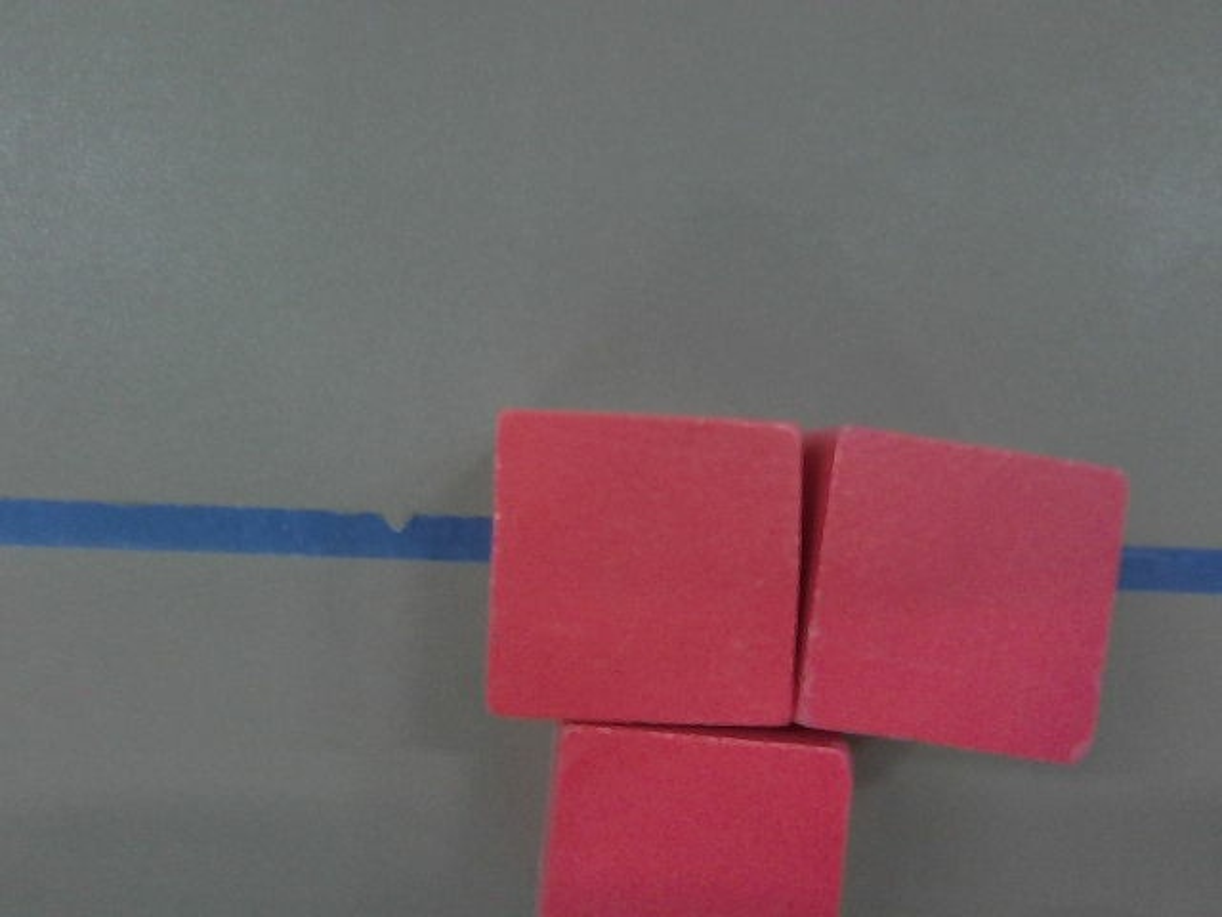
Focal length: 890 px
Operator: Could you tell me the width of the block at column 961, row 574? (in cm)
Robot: Around 5.2 cm, I'd say.
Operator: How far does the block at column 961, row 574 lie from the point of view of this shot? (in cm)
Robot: 14.9 cm.
